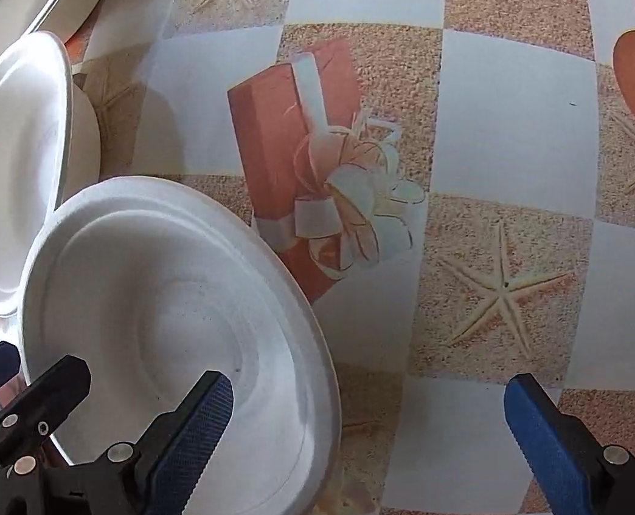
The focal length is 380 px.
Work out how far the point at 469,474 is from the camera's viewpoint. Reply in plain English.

Its depth is about 0.141 metres.

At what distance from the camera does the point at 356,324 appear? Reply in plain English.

0.150 metres, roughly.

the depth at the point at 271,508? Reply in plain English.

Somewhere near 0.119 metres.

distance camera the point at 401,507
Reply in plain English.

Roughly 0.150 metres.

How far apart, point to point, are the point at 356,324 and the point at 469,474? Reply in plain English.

My estimate is 0.090 metres.

